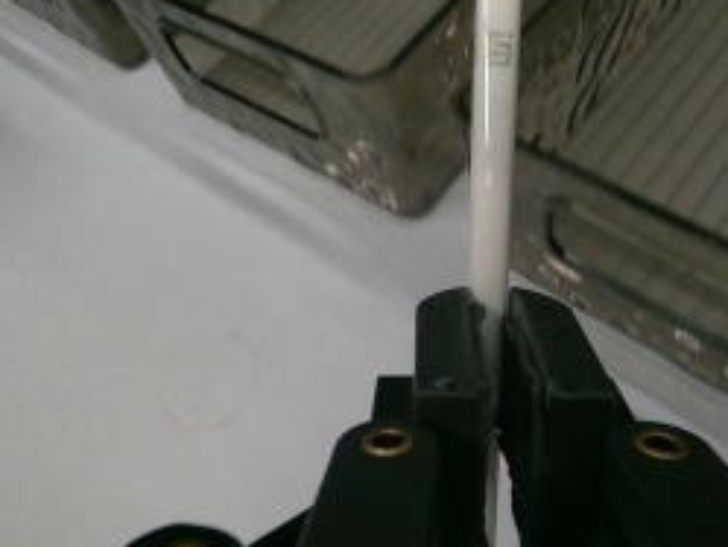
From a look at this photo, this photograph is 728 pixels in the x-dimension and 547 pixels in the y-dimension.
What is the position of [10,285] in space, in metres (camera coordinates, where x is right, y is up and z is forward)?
(-0.154, -0.005, 0.292)

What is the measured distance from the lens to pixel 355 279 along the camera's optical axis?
0.248 metres

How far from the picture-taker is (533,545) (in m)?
0.074

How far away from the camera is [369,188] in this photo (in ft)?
0.830

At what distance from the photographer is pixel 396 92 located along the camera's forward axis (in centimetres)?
19.8

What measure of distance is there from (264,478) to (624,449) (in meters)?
0.173

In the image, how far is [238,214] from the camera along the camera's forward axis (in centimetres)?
27.8

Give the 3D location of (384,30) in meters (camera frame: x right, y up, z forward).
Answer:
(0.011, 0.117, 0.311)

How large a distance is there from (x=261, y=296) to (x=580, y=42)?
0.152 metres

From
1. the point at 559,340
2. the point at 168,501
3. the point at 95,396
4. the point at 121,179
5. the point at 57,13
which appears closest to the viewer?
the point at 559,340

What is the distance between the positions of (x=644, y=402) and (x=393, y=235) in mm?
112

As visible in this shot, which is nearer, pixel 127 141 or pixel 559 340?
pixel 559 340

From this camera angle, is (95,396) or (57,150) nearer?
(95,396)

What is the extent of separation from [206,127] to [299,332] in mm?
123

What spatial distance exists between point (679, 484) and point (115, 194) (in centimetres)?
28.7

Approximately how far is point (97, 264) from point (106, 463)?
0.293 ft

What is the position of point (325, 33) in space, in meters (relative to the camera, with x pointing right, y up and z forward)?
(-0.018, 0.118, 0.320)

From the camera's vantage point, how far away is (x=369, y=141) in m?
0.220

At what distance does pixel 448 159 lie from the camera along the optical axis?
0.246 m

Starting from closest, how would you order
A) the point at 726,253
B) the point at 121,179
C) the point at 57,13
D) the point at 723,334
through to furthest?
the point at 726,253
the point at 723,334
the point at 121,179
the point at 57,13

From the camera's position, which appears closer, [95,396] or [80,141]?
[95,396]

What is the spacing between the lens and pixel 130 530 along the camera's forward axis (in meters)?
0.224

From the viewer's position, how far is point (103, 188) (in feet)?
1.004
